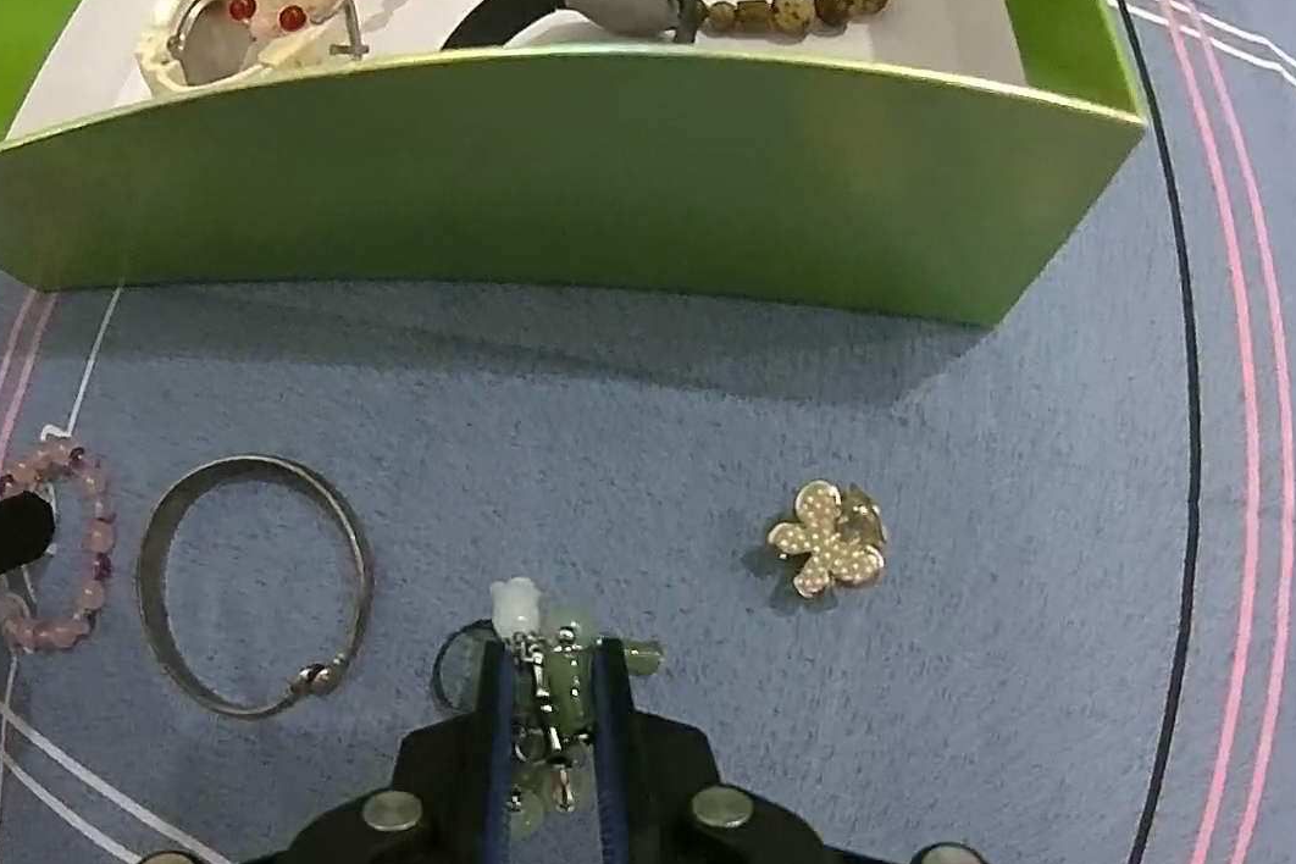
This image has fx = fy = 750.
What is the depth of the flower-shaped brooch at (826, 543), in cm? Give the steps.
True size: about 2.0 cm
Edge pixels: (810, 482), (839, 588)
Apparent size = sqrt((839 - 810)^2 + (588 - 482)^2) = 110 px
Distance from the camera = focal length * true size / apparent size = 750 * 2.0 / 110 = 13.6 cm
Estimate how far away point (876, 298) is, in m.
0.140
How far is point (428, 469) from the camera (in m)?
0.157
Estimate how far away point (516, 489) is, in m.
0.153
